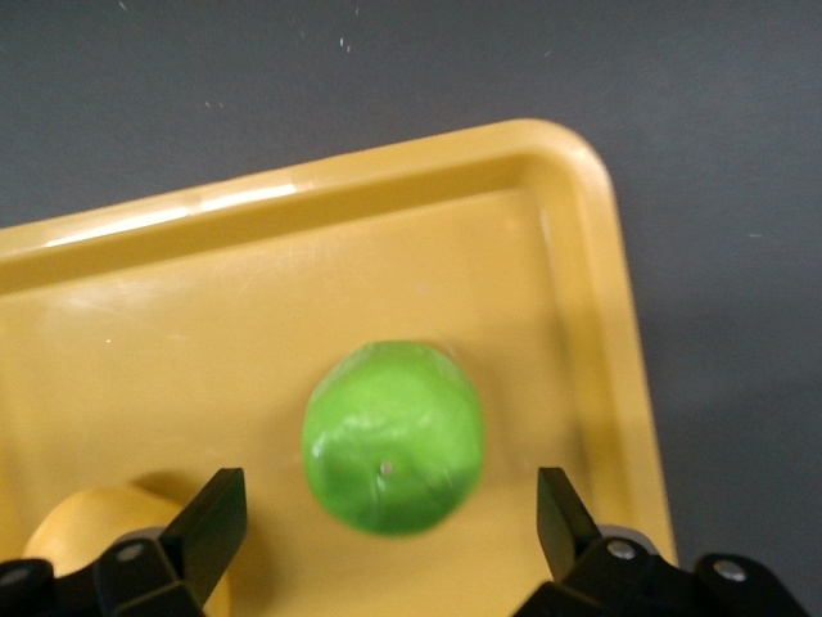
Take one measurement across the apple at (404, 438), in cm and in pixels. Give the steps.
True span: about 7.1 cm
Edges: (301, 438), (484, 438)
Apparent span = 484 - 301 = 183 px
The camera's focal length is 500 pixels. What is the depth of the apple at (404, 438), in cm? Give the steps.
Distance = focal length * true span / apparent span = 500 * 7.1 / 183 = 19.4 cm
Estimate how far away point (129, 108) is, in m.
0.241
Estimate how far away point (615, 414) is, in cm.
21.7
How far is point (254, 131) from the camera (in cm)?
24.1
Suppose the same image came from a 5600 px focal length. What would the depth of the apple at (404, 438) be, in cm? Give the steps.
Distance = focal length * true span / apparent span = 5600 * 7.1 / 183 = 217.3 cm
